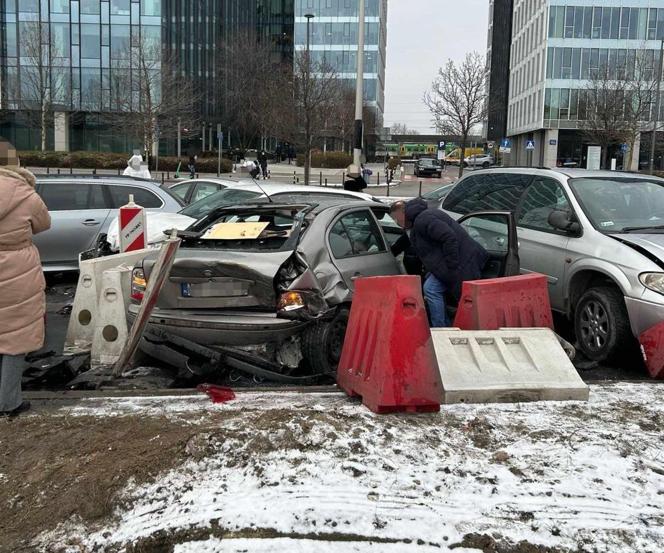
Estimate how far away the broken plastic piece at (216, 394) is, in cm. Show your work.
Endpoints: (198, 390), (236, 396)
Real size ~ 29.1 cm
Apparent size = sqrt((236 - 198)**2 + (396 - 390)**2) = 38 px
Focal length ~ 630 px
Depth = focal length * real size / apparent size = 630 * 29.1 / 38 = 482.4 cm
